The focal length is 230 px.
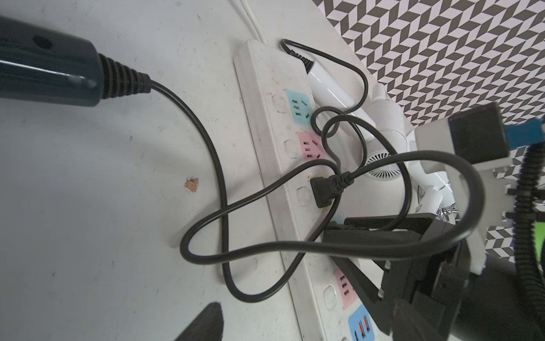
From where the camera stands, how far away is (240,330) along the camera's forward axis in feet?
0.560

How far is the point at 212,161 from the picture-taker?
0.654 feet

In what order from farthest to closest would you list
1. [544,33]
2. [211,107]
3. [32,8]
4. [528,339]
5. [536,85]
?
1. [536,85]
2. [544,33]
3. [211,107]
4. [32,8]
5. [528,339]

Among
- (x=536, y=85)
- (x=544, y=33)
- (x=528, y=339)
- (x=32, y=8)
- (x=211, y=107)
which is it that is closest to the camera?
(x=528, y=339)

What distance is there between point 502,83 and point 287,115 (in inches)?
26.40

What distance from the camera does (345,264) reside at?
0.185 m

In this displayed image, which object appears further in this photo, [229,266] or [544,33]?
[544,33]

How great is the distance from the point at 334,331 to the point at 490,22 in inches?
24.05

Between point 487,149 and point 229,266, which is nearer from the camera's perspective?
point 487,149

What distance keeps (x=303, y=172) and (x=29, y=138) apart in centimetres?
18.1

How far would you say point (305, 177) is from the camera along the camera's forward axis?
22.1 centimetres

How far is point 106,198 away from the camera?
14.8cm

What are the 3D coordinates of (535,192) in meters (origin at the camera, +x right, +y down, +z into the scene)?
(0.154, 0.012, 0.119)

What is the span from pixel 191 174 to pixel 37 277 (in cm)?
9.2

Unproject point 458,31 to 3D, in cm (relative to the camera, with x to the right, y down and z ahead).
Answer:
(38.6, -27.2, 44.8)

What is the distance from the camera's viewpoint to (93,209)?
14.2 centimetres

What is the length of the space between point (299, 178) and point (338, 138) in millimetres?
154

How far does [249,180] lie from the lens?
0.714ft

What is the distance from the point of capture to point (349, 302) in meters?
0.210

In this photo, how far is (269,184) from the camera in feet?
0.652

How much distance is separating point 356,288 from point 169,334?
0.433 ft

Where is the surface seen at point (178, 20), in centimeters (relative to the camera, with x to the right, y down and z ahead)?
(-8.3, -12.5, 22.1)
